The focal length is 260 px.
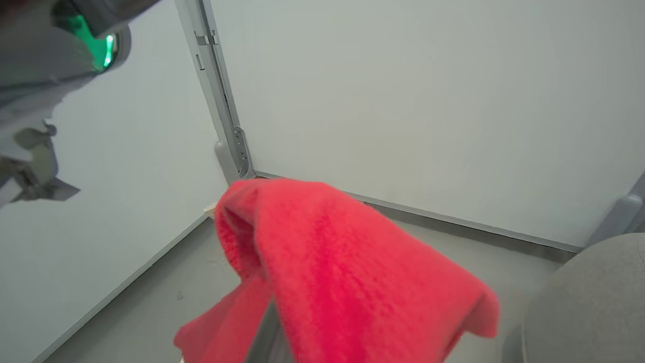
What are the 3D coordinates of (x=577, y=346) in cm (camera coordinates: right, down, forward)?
(28.1, 18.2, 27.0)

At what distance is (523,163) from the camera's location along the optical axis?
533mm

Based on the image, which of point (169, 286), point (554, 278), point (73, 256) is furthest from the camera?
point (169, 286)

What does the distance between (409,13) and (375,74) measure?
0.417 ft

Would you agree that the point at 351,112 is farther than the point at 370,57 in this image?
Yes

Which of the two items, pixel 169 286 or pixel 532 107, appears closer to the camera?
pixel 532 107

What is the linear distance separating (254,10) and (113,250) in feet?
1.99

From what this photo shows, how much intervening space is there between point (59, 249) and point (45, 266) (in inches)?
1.32

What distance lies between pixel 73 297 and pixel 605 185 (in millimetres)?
1048

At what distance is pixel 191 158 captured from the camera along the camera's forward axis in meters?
0.66

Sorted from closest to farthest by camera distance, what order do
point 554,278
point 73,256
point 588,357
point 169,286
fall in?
1. point 588,357
2. point 554,278
3. point 73,256
4. point 169,286

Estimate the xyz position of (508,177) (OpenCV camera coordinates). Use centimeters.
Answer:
(40.4, -0.8, 56.1)

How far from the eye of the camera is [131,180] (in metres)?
0.54

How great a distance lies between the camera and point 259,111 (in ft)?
2.50

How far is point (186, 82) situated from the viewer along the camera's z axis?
1.962 ft

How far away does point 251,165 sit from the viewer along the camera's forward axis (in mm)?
901

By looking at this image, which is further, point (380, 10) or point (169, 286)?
point (169, 286)

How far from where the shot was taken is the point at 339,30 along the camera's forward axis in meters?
0.55

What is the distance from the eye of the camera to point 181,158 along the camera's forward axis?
630 millimetres

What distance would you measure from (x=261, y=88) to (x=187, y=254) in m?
0.50

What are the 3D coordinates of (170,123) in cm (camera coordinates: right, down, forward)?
(-33.8, -13.0, 58.5)

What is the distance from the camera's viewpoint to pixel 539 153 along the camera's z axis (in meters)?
0.51

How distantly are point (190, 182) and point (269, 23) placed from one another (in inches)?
16.89
